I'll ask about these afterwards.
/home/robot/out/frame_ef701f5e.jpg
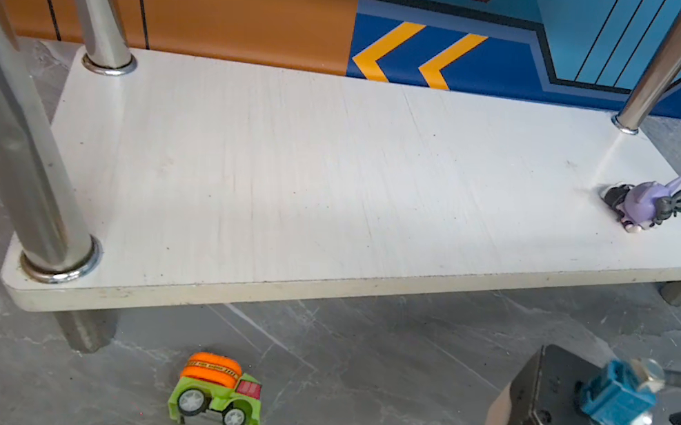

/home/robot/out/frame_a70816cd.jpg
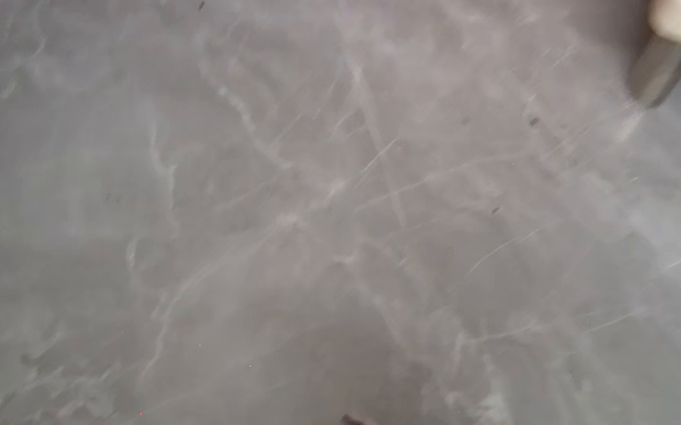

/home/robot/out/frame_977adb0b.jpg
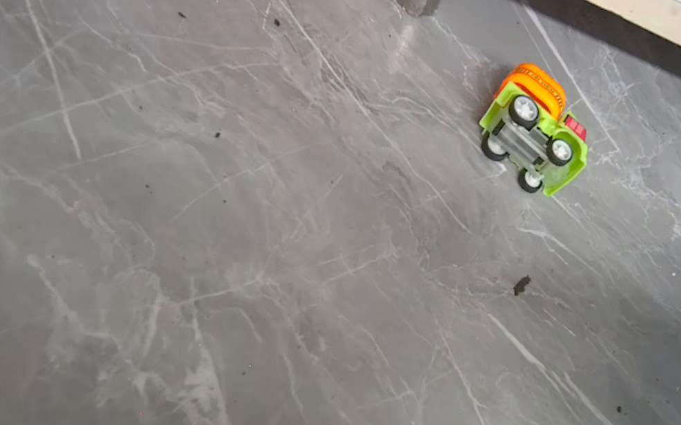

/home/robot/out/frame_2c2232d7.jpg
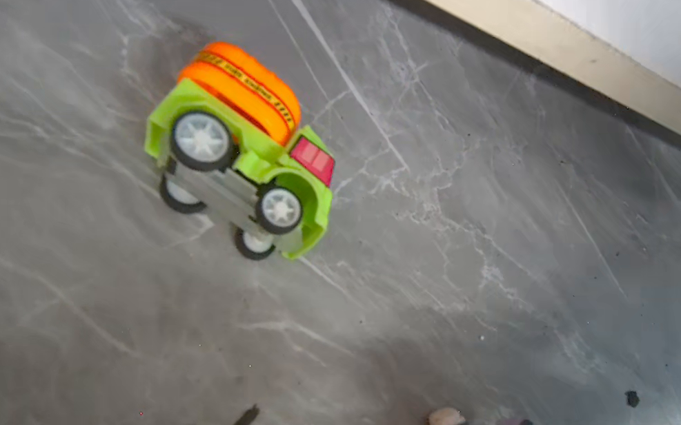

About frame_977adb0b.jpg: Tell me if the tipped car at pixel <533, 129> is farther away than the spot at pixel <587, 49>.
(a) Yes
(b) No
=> b
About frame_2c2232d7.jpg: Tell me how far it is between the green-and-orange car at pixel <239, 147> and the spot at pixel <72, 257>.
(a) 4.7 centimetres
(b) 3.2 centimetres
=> a
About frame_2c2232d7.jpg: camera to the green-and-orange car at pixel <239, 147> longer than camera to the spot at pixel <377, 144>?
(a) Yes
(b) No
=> b
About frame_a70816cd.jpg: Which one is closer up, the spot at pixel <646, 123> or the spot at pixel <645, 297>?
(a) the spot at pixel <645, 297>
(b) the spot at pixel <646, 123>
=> a
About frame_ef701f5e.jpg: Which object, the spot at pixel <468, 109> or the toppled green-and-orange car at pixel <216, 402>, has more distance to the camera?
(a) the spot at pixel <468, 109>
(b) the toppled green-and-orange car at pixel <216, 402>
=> a
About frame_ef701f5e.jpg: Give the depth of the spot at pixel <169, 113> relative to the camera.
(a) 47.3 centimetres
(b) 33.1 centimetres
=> b
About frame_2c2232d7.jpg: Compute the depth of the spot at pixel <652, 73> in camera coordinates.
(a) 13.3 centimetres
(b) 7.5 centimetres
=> a
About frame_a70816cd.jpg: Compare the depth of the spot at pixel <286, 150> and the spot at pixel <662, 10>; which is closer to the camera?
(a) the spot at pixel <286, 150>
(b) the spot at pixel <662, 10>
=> b
